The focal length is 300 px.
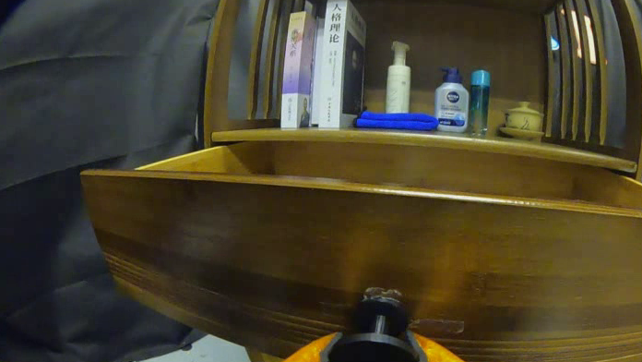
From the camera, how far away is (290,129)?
36.3cm

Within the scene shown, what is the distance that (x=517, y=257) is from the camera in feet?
0.33

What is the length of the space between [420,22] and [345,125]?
356mm

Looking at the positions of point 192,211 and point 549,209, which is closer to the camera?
point 549,209

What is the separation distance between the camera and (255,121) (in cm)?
47.2

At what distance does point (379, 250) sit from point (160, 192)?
0.13m

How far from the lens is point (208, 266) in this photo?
0.517 ft

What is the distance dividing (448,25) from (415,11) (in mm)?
84

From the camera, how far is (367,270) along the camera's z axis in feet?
0.41

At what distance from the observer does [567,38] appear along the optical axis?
35.9 centimetres

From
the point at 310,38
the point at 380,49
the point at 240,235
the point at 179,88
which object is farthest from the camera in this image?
the point at 179,88

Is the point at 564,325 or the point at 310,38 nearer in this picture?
the point at 564,325

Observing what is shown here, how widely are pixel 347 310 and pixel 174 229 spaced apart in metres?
0.11

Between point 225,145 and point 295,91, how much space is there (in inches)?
6.14

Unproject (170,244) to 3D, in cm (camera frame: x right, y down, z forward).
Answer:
(-9.4, 4.0, 16.6)

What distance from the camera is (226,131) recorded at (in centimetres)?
37.1

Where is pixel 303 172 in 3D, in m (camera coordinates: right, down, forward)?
(-0.028, -0.015, 0.456)

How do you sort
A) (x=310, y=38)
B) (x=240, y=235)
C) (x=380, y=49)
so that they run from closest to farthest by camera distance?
(x=240, y=235) → (x=310, y=38) → (x=380, y=49)

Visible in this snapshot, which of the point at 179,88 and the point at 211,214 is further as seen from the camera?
the point at 179,88

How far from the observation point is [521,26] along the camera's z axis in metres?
0.48

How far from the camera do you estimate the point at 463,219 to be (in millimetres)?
105

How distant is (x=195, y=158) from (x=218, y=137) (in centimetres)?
6.1

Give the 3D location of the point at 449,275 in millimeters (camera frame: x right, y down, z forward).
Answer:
(53, 45, 112)
